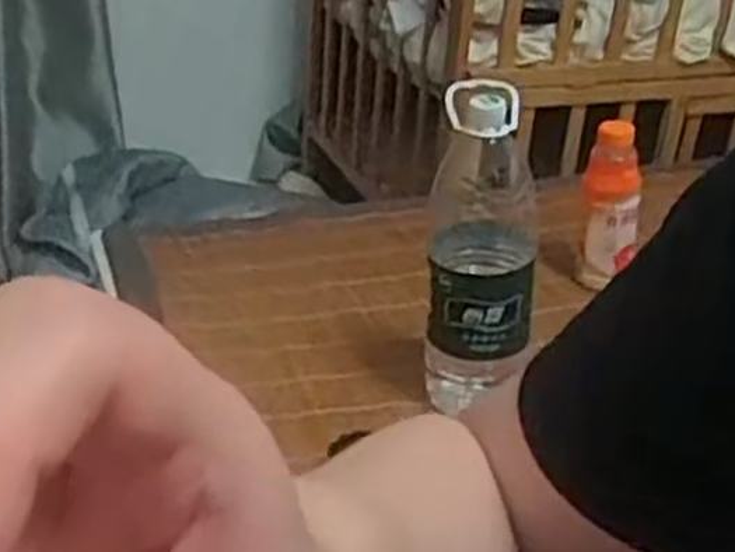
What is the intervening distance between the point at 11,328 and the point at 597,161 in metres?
1.135

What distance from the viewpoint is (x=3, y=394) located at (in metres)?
0.122

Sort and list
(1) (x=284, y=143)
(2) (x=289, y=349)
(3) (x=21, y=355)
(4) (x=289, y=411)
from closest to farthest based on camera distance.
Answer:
1. (3) (x=21, y=355)
2. (4) (x=289, y=411)
3. (2) (x=289, y=349)
4. (1) (x=284, y=143)

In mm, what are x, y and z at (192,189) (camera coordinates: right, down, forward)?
(-368, -181, 2159)

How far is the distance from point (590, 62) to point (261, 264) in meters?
0.650

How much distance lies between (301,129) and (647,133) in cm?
74.4

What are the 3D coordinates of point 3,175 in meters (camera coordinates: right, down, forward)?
(-0.698, -0.192, 1.953)

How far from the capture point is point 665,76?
1639 millimetres

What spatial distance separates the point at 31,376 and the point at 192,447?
0.033 m

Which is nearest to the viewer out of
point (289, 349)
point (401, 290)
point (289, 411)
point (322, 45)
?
point (289, 411)

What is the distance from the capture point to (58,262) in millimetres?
1984

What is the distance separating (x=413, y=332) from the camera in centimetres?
116.6

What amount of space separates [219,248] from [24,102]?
865 mm

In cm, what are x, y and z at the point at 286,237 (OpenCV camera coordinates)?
(-10.6, -5.0, 134.3)

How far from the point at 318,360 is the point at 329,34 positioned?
105.4 cm

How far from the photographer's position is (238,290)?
122.9cm

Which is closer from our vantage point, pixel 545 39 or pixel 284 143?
pixel 545 39

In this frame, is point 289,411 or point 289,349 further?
point 289,349

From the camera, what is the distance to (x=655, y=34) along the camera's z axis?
1.599 meters

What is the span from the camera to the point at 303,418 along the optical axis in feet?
3.341

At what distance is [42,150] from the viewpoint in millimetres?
2022

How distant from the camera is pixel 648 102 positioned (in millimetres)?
1647

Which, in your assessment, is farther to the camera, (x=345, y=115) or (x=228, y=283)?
(x=345, y=115)
